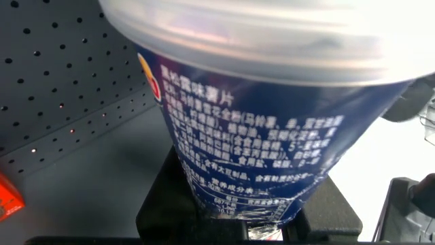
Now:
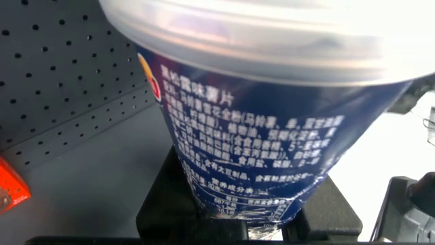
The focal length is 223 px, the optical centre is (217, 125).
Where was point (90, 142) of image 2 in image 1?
[86, 148]
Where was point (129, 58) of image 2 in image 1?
[126, 61]
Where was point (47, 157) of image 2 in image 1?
[42, 164]
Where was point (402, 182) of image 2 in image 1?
[403, 183]
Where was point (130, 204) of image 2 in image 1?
[128, 211]
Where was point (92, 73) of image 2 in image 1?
[87, 77]
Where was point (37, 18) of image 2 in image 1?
[29, 21]
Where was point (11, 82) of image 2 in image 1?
[2, 89]
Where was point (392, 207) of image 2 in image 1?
[393, 209]
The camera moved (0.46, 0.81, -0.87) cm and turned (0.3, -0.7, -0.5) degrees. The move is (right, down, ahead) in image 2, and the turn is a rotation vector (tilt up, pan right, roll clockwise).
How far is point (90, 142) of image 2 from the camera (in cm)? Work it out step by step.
Same point in image 1: (86, 148)
Lens distortion: small
Without the rotation = (86, 148) rotated by (-0.3, 0.7, 0.5) degrees = (89, 148)
Shift in y = 148 - 142 = 6 px, too small to triangulate
Depth by eye ≈ 36.5 cm
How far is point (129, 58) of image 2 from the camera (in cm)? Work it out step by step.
Same point in image 1: (126, 61)
Lens distortion: small
Without the rotation = (126, 61) rotated by (-0.3, 0.7, 0.5) degrees = (130, 62)
Shift in y = 62 - 58 = 4 px, too small to triangulate
Depth by eye ≈ 33.1 cm
